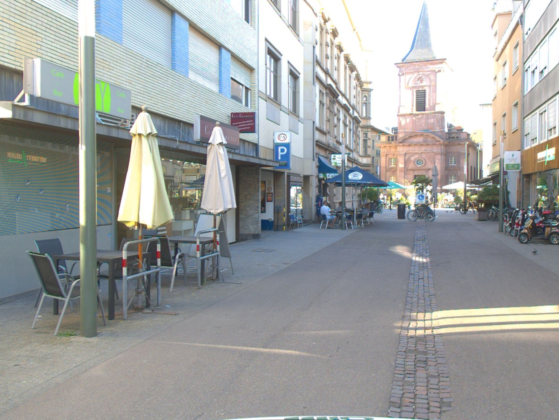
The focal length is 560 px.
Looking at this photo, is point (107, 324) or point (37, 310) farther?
point (37, 310)

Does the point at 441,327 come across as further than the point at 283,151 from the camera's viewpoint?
No

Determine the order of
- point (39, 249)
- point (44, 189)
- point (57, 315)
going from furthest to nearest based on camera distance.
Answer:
point (44, 189)
point (39, 249)
point (57, 315)

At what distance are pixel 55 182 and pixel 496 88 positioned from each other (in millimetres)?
37697

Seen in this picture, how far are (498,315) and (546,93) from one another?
1988 centimetres

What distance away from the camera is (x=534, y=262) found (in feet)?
46.0

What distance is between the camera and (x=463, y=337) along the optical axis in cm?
656

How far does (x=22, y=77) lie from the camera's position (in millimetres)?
8646

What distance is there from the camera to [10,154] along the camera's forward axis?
830cm

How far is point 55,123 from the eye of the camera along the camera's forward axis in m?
8.13

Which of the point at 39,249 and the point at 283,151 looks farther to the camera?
the point at 283,151

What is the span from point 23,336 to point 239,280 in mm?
4644

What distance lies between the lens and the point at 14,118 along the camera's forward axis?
738 cm

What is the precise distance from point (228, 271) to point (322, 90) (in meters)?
24.7

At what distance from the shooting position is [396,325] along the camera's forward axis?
23.3 feet

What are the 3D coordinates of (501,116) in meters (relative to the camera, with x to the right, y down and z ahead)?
(15.35, -6.14, 38.47)

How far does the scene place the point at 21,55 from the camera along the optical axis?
8474mm

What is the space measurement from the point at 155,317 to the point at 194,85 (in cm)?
867

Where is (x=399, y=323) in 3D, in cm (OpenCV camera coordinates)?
(154, 139, 721)

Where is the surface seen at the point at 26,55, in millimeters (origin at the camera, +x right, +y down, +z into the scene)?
(-3780, -2192, 8551)

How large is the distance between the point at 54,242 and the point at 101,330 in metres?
2.24

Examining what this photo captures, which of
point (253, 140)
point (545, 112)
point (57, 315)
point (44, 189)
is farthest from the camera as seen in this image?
point (545, 112)

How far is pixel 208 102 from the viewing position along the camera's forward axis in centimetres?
1584
